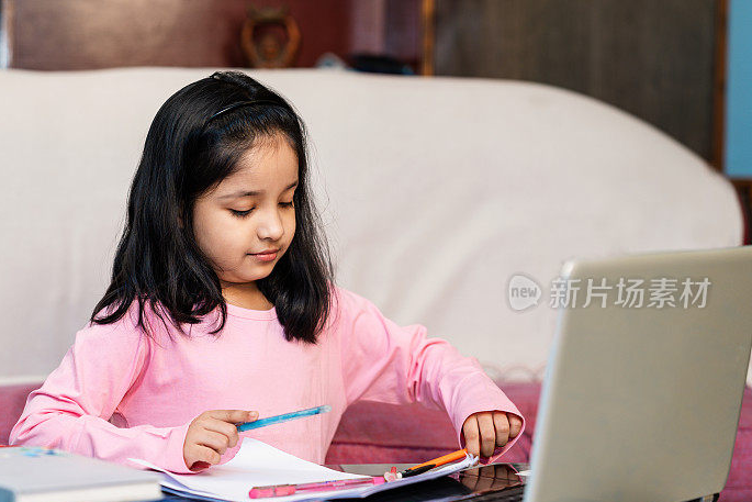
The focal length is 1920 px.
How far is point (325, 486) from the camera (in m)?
1.801
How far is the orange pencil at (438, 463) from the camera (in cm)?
190.3
